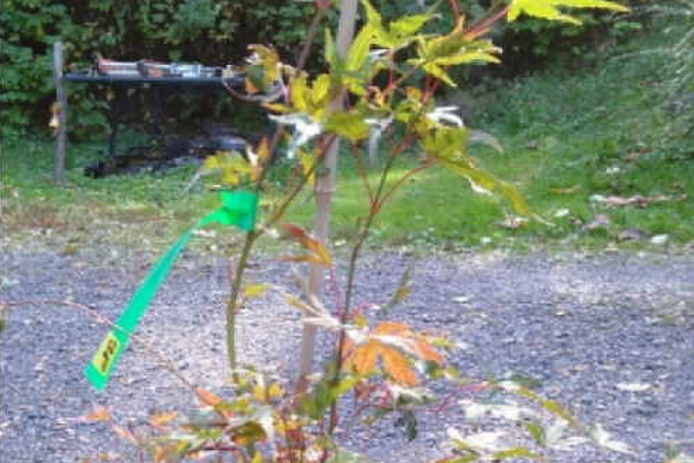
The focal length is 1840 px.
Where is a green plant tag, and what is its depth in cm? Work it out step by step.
Position in the image: (150, 288)
Edges: (85, 376), (248, 188)
Size in the image = √((248 − 85)² + (376 − 188)²) = 249 px
Physical size ≈ 22.3 cm
Distance = focal length × physical size / size in the image = 1840 × 22.3 / 249 = 164.8 cm
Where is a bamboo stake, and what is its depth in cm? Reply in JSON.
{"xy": [337, 105], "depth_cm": 158.7}
